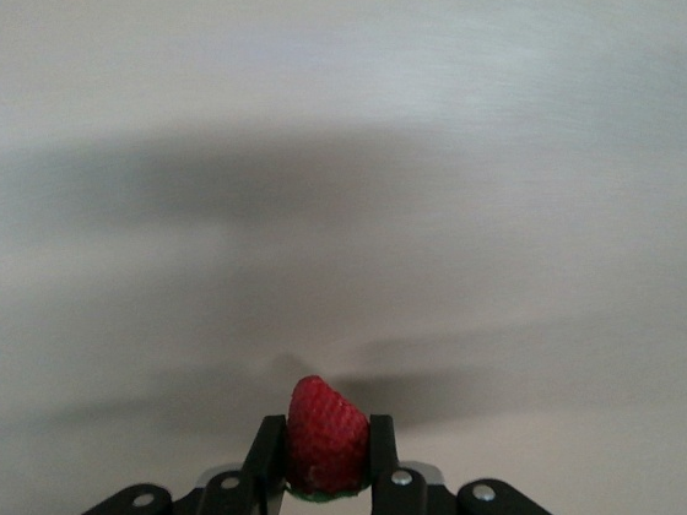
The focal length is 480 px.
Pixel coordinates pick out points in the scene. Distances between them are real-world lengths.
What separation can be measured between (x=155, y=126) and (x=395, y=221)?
0.084m

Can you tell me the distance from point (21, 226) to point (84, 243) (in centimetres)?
2.1

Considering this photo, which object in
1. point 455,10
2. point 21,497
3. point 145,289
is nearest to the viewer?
point 455,10

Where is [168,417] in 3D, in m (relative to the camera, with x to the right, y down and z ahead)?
(-0.067, 0.062, 0.183)

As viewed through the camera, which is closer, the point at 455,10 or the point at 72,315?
the point at 455,10

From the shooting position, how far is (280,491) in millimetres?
143

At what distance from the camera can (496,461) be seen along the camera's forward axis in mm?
186

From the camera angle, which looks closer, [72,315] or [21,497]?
[72,315]

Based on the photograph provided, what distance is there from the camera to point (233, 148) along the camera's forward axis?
15.6 cm

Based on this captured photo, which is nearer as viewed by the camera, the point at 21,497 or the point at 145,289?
the point at 145,289

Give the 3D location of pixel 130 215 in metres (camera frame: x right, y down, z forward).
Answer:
(-0.072, -0.014, 0.162)

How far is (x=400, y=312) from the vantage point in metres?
0.169

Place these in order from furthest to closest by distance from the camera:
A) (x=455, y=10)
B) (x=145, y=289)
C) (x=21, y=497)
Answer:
1. (x=21, y=497)
2. (x=145, y=289)
3. (x=455, y=10)

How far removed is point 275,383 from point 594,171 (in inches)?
5.31

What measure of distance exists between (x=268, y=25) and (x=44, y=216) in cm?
9.8

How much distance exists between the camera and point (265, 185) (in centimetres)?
15.9

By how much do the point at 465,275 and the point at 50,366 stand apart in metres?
0.156

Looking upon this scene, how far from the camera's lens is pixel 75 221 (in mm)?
163

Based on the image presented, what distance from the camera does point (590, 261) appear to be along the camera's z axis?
164 millimetres

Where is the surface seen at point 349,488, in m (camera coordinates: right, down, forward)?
(0.002, 0.068, 0.138)

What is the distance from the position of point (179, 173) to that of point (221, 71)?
35 millimetres

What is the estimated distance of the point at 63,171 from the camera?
0.159 meters

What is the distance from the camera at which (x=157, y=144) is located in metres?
0.156
